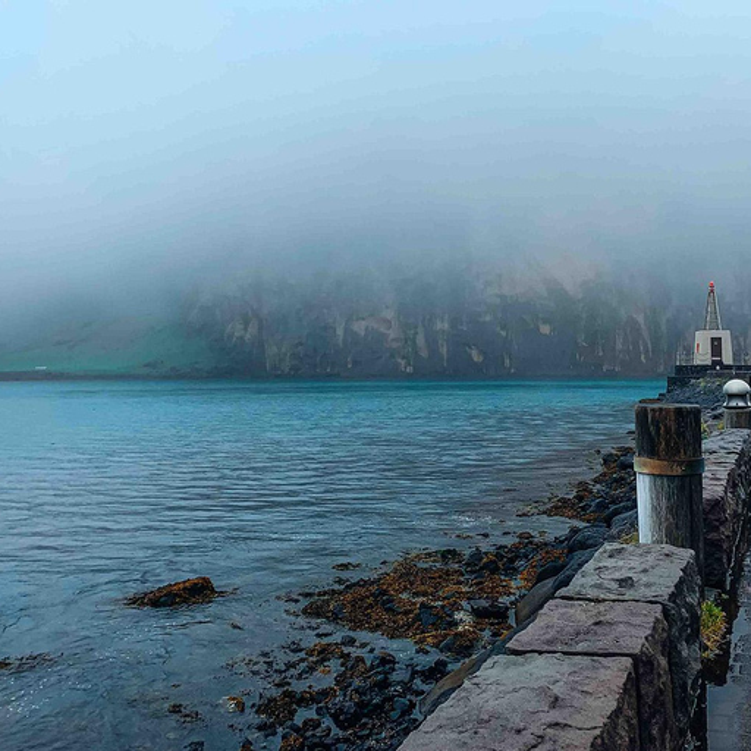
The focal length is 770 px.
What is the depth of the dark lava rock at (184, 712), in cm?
798.4
